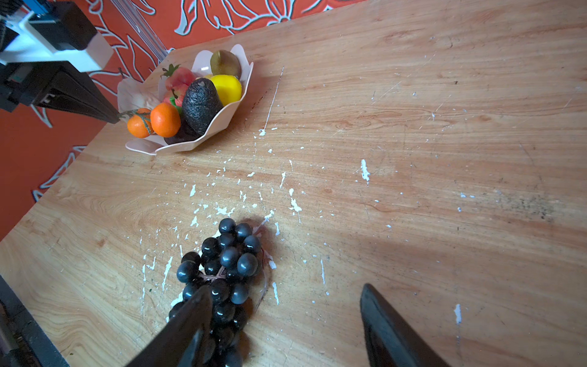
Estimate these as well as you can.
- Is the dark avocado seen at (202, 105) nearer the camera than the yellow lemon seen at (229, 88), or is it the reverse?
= dark avocado
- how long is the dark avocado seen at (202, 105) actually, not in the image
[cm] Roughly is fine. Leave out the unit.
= 7
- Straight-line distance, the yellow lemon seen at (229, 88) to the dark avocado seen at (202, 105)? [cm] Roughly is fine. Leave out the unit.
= 7
